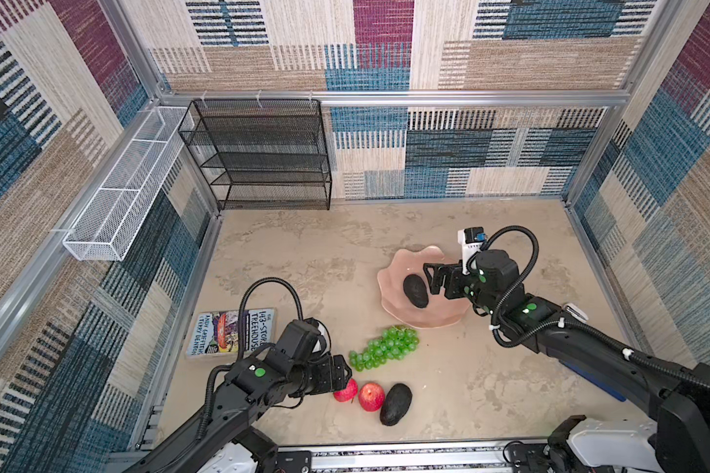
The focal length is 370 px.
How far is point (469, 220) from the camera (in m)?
1.191
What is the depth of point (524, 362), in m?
0.893
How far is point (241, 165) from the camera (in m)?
1.157
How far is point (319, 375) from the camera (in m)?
0.713
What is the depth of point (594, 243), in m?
1.157
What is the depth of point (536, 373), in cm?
87.2
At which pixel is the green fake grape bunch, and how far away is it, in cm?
(394, 343), 86.3 cm
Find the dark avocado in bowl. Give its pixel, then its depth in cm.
(414, 287), 94.8 cm
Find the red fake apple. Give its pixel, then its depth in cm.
(371, 396), 79.5 cm
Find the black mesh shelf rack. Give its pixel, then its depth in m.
(251, 157), 1.138 m
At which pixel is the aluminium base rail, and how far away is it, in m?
(532, 470), 0.744 m
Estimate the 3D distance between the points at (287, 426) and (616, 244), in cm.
98.3
